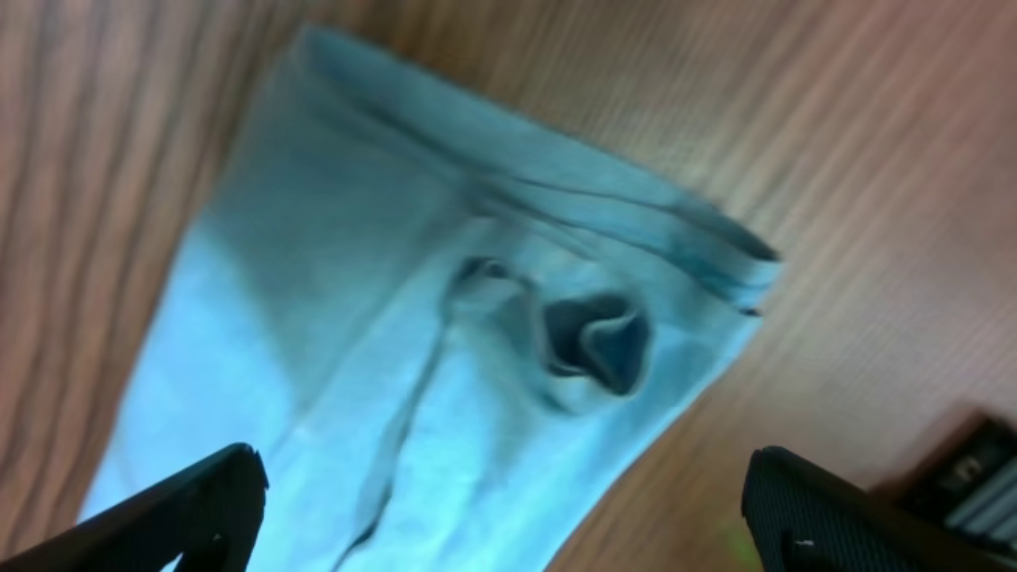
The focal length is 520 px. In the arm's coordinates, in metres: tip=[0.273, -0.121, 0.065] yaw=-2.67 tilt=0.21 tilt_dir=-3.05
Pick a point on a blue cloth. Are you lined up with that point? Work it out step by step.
Blue cloth: at (461, 299)
Where the gripper would land: (460, 292)
Offset right in the picture ≈ 0.000 m
Offset up in the picture ≈ -0.002 m
Picture right, in the arm's axes = (cos(yaw), sin(yaw)) = (cos(-2.67), sin(-2.67)) = (-0.891, -0.454)
Picture up, in the arm's axes = (-sin(yaw), cos(yaw)) = (0.454, -0.891)
Move = offset right × picture right + offset up × picture up = 0.000 × (-0.891, -0.454) + (-0.002) × (0.454, -0.891) = (-0.001, 0.002) m
Goal = tip + move = (0.273, -0.121) + (-0.001, 0.002) = (0.272, -0.119) m
Distance to move = √((-0.001)² + 0.002²) = 0.002 m
Lined up (within 0.02 m)? 0.002 < 0.02, so yes
